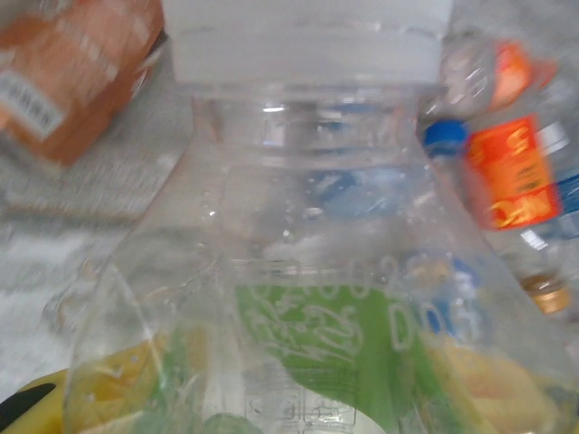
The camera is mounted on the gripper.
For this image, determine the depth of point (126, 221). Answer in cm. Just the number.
20.9
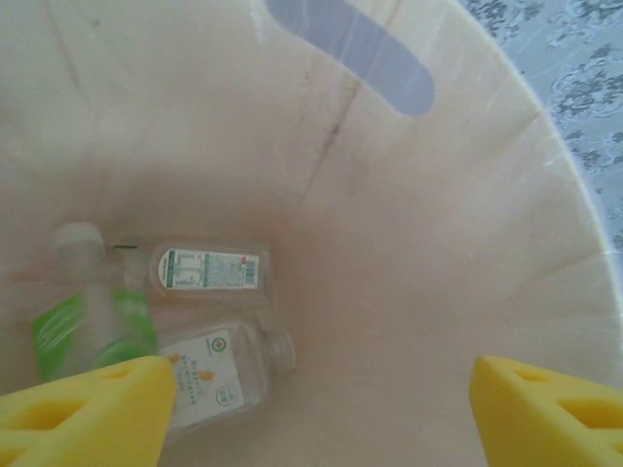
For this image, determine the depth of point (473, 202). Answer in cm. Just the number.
17.4
